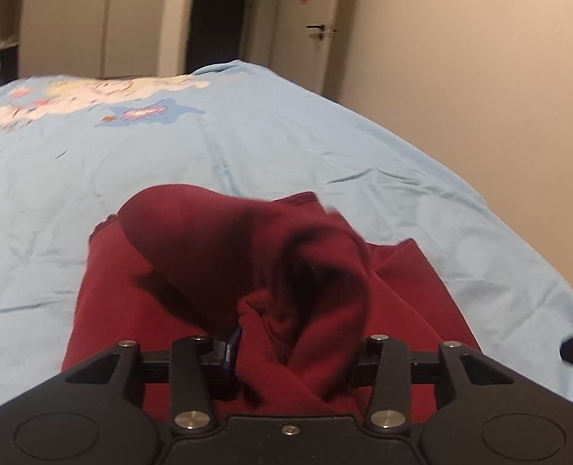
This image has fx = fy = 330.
Depth ordering question: the spot at pixel 375,105 in front of the spot at pixel 35,131 relative to the camera? Write 1 for yes and 0 for no.
0
Is it the case that the spot at pixel 7,285 lies farther from the camera than the spot at pixel 541,235? Write 1 for yes and 0 for no.
0
How much distance separates the camera from the spot at pixel 539,44 in cm? No need to be exact. Answer in a sentence.
The spot at pixel 539,44 appears at a camera distance of 92 centimetres.
Where along the depth axis is the spot at pixel 71,176, counting from the camera in cm? No need to be exact. Answer in a sentence.
The spot at pixel 71,176 lies at roughly 40 centimetres from the camera.
Checking: how far is the spot at pixel 407,106 from my camera right now in cm? No need to be exact. Answer in a sentence.
Relative to the camera, the spot at pixel 407,106 sits at a depth of 181 centimetres.
